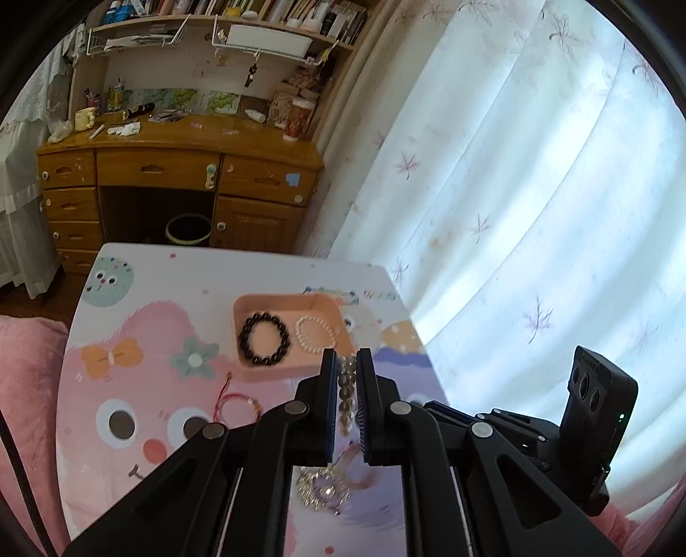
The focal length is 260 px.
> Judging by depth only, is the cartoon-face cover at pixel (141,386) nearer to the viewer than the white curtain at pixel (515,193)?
Yes
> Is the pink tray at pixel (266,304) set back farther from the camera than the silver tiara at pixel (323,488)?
Yes
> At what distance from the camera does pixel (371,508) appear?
Roughly 27.4 centimetres
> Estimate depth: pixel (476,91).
Roughly 35.5 centimetres
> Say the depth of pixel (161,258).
Roughly 41.4 centimetres
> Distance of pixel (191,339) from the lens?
Roughly 34.8 centimetres
